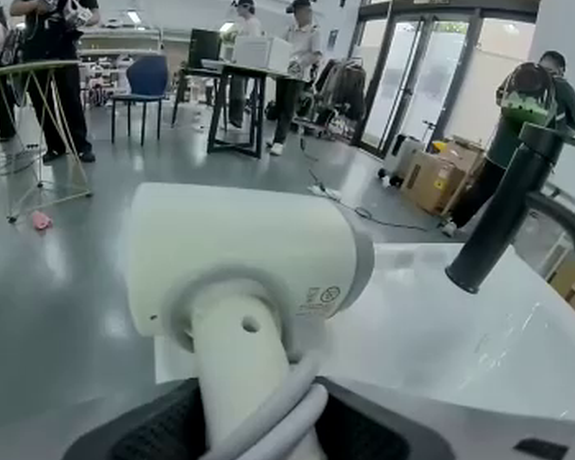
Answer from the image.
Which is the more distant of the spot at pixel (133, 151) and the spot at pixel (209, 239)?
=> spot at pixel (133, 151)
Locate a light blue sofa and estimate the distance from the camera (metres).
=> No light blue sofa in view
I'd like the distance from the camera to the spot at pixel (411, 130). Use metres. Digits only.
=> 3.48
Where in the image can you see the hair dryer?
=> (247, 270)
